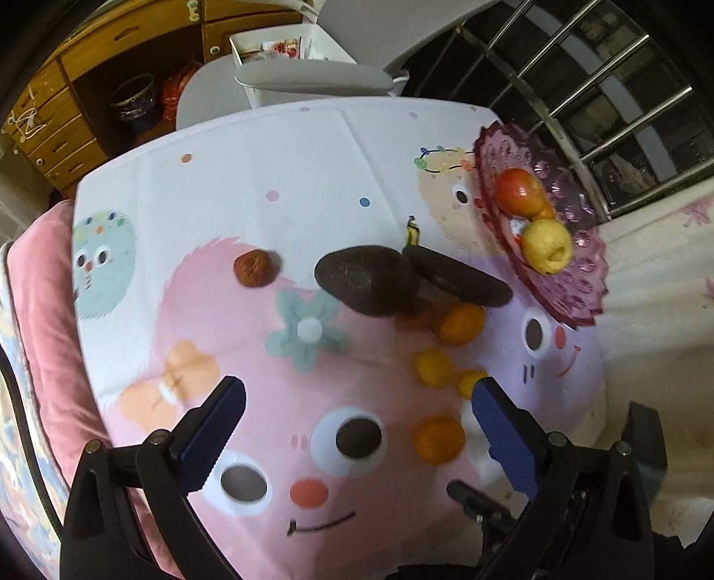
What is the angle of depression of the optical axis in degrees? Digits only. 70
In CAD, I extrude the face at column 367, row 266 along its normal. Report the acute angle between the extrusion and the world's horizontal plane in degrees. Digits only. 73
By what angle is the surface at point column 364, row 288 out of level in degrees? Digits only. 35
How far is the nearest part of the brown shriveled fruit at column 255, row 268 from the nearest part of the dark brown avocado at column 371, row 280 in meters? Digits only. 0.033
